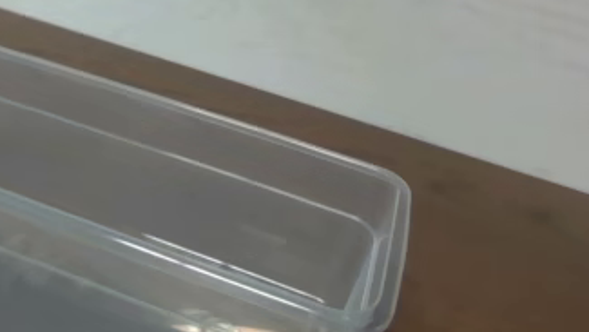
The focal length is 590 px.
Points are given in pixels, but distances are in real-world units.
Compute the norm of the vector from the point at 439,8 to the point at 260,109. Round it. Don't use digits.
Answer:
twenty centimetres
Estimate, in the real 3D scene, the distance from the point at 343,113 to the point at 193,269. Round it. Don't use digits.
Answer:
forty-three centimetres
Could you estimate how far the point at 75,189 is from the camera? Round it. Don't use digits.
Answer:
thirty-eight centimetres
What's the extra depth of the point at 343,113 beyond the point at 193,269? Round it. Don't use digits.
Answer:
forty-one centimetres
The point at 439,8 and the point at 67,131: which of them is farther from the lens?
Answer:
the point at 439,8
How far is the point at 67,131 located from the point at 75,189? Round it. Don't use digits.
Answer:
four centimetres
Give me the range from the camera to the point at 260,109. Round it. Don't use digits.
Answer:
sixty centimetres
